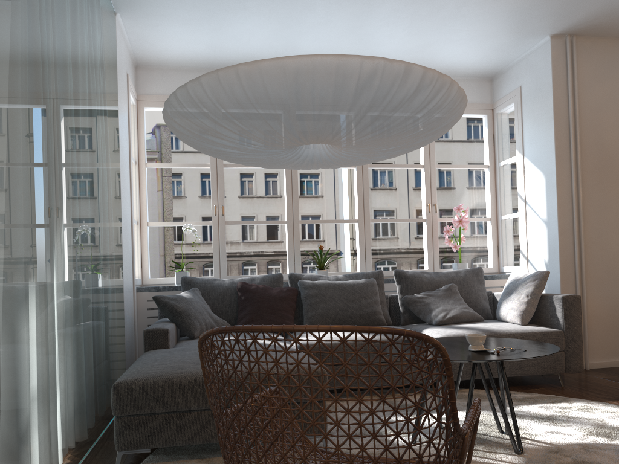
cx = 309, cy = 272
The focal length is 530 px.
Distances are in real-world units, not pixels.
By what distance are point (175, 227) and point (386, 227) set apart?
2412 centimetres

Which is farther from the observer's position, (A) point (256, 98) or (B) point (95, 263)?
(B) point (95, 263)

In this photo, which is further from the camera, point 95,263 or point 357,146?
point 95,263

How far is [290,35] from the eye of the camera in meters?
4.30

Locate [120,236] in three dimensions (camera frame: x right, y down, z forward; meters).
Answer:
(-1.33, -0.25, 3.77)

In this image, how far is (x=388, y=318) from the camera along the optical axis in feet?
14.4

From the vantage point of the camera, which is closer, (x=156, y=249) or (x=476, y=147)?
(x=476, y=147)

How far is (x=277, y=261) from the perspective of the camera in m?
59.6

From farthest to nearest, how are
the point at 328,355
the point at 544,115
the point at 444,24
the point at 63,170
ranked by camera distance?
the point at 544,115 > the point at 444,24 > the point at 63,170 > the point at 328,355

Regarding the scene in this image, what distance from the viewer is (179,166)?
485cm

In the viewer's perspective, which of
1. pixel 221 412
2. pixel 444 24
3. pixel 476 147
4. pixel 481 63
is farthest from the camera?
pixel 476 147

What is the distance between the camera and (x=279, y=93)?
2036 mm

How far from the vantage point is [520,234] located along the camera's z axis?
16.3 ft

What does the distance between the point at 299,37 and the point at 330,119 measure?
2.51 m

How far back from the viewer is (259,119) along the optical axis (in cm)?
220

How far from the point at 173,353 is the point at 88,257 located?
0.68 meters

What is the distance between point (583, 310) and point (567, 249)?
521 millimetres

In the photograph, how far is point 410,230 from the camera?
5414 cm

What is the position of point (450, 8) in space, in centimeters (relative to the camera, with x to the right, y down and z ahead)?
(104, -195, 394)

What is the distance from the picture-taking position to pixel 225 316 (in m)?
4.13

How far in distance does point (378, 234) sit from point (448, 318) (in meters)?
51.5

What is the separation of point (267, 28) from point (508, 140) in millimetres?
28492

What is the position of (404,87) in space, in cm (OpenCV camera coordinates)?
(37, -72, 209)
